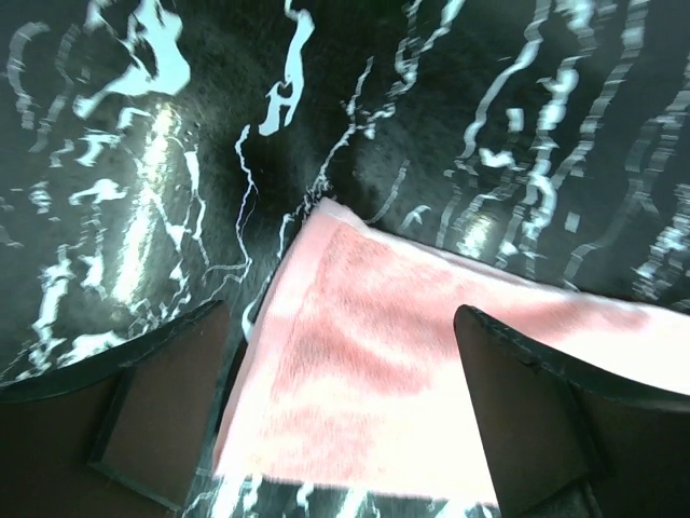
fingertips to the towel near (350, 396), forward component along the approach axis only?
0.7 centimeters

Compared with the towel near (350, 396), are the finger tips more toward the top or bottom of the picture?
top

